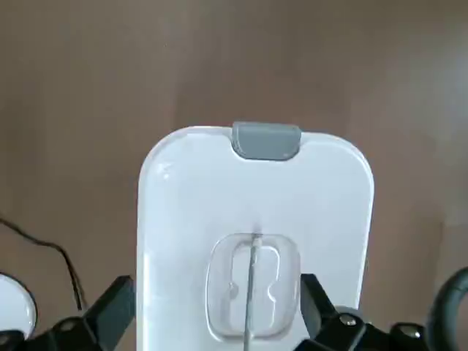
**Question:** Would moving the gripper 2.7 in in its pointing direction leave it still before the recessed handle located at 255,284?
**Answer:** yes

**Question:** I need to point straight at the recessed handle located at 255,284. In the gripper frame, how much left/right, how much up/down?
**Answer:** 1.2 in right, then 2.9 in down

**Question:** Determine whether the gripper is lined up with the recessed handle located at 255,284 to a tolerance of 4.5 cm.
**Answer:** no

